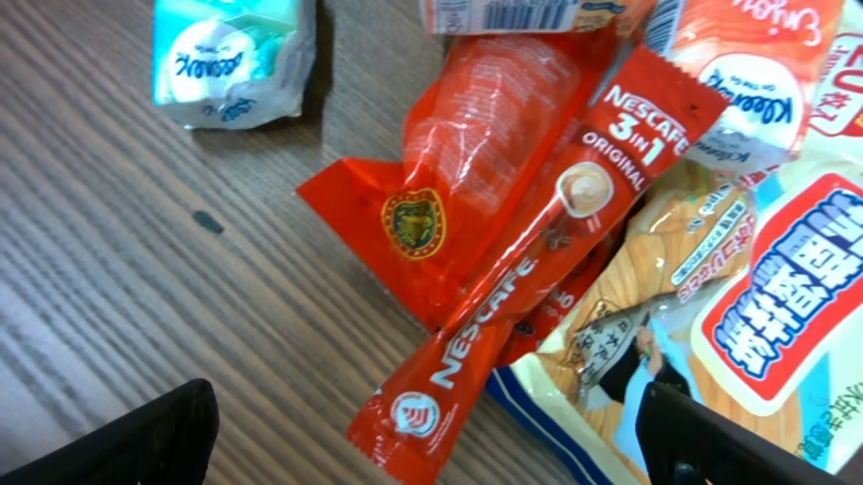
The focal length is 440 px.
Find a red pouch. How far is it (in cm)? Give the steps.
Position in the image: (418, 213)
Endpoints: (364, 261), (610, 30)
Size in the image = √((610 − 364)² + (261 − 30)²) = 337 px
Real size ≈ 11.3 cm
Distance from the camera = focal length × real size / size in the image = 440 × 11.3 / 337 = 14.8 cm
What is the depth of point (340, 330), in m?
0.17
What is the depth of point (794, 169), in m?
0.16
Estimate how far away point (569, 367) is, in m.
0.14
